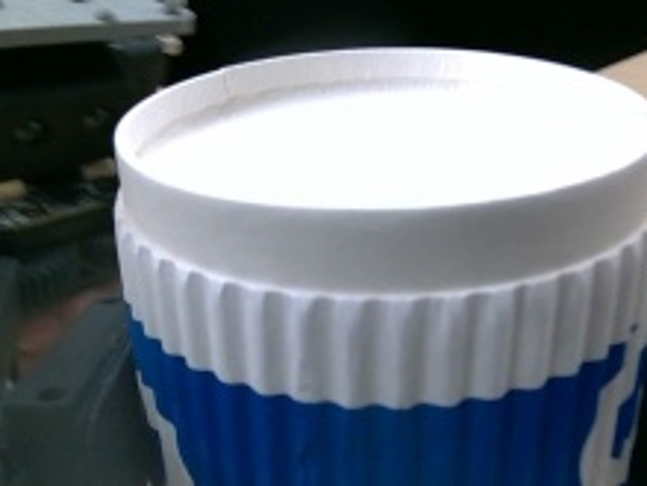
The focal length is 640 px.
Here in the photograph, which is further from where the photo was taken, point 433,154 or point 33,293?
point 33,293

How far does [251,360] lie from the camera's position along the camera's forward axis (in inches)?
2.26

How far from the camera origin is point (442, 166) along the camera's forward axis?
0.06 meters

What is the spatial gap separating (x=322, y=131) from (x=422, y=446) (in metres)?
0.04

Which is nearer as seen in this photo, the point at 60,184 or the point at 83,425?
the point at 83,425

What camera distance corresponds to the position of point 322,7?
1.10m

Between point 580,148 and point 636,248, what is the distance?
11mm

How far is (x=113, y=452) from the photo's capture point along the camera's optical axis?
71 millimetres

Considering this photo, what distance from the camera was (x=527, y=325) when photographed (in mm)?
56

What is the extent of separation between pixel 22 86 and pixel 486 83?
11.8 cm

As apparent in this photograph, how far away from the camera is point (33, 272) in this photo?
6.66 inches

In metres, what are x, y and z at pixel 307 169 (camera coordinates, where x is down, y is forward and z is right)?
(-0.007, 0.062, -0.002)

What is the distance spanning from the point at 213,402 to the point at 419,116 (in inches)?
1.60

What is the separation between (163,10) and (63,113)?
37mm

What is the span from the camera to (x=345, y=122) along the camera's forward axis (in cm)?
7.7

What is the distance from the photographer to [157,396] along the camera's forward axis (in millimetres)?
68

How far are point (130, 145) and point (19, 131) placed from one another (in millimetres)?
111

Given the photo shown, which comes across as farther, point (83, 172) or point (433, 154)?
point (83, 172)

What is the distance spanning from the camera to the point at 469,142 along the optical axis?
6.8 centimetres

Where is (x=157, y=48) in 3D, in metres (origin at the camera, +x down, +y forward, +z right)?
(-0.051, 0.172, -0.044)

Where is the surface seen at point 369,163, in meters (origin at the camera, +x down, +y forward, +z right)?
(-0.008, 0.063, 0.004)

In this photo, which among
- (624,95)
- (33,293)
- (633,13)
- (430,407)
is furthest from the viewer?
(633,13)

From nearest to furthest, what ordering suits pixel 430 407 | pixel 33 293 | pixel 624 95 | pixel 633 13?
1. pixel 430 407
2. pixel 624 95
3. pixel 33 293
4. pixel 633 13
